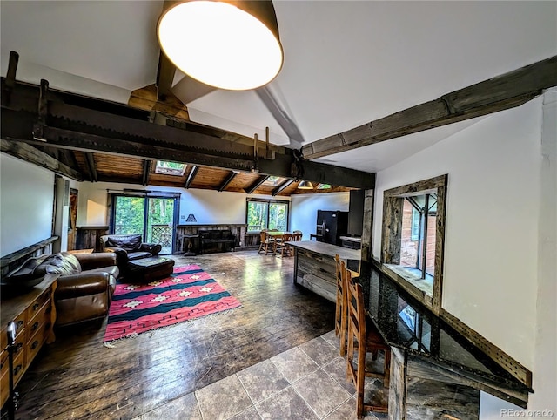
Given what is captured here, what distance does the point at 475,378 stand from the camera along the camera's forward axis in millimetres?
1080

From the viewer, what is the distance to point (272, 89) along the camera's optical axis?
1.57m

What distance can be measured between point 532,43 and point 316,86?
995mm

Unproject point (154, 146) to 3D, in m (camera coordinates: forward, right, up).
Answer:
(1.72, -1.03, 0.52)

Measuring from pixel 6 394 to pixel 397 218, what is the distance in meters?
4.10

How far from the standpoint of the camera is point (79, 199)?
5441 millimetres

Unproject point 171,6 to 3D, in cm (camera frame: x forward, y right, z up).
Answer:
(57, -30, 56)

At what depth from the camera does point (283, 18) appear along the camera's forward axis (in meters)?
1.03

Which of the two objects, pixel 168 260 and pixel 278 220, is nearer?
pixel 168 260

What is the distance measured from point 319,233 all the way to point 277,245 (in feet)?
5.43

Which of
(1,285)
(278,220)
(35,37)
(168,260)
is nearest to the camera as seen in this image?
(35,37)

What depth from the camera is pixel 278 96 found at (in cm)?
164

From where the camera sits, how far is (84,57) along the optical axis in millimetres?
1221

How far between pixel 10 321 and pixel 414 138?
3.34 m

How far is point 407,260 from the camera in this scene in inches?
112

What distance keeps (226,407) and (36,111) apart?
2487 millimetres

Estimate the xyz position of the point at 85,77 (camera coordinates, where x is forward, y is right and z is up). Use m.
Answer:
(1.36, -1.26, 0.86)

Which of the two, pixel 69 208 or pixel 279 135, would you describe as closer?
pixel 279 135

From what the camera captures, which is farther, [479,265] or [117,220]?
[117,220]

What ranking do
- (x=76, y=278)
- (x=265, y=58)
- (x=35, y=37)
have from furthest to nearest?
(x=76, y=278), (x=35, y=37), (x=265, y=58)

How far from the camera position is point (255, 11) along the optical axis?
597 mm

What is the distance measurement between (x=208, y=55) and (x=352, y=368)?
2386mm

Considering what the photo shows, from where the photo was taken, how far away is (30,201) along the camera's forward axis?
2.74 meters
